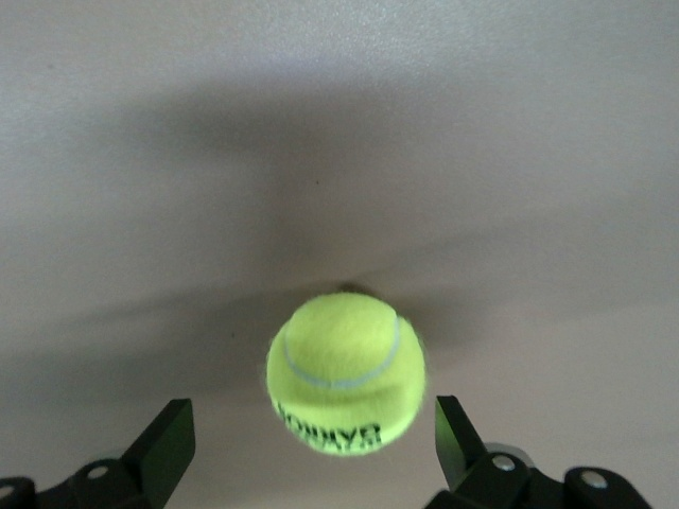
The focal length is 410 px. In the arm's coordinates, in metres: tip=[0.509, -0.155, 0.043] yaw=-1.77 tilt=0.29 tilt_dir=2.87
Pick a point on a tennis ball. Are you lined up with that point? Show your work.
Tennis ball: pixel (345, 361)
Spot straight below the gripper: (314, 405)
Offset right in the picture ≈ 0.012 m
Offset up in the picture ≈ 0.022 m
Picture right, in the arm's axes = (cos(yaw), sin(yaw)) = (cos(-1.77), sin(-1.77)) = (-0.198, -0.980)
Picture up, in the arm's axes = (-sin(yaw), cos(yaw)) = (0.980, -0.198)
Move = offset right * picture right + offset up * picture up = 0.012 * (-0.198, -0.980) + 0.022 * (0.980, -0.198) = (0.019, -0.016) m
Goal = tip + move = (0.509, -0.155) + (0.019, -0.016) = (0.528, -0.171) m
Length of the move = sqrt(0.019^2 + (-0.016)^2) = 0.025 m
Lined up (within 0.02 m)? 0.025 >= 0.02, so no
